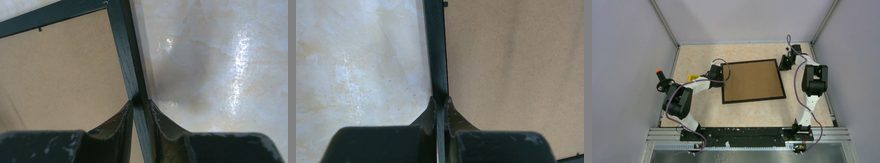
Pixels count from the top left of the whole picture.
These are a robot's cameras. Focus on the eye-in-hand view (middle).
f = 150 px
In the depth comparison of pixel 565,141 and the cardboard near 513,68, the closer one is the cardboard near 513,68.
In the depth comparison of pixel 471,61 and pixel 570,116, the closer one is pixel 471,61.
In the depth comparison of pixel 525,117 and pixel 339,106, the closer one is pixel 339,106.
Seen from the camera, pixel 473,50 lies at a depth of 0.15 meters.
Looking through the camera, pixel 551,9 is about 0.15 meters away.
Measured point to point, the cardboard near 513,68 and pixel 565,141 are 0.15 meters apart.
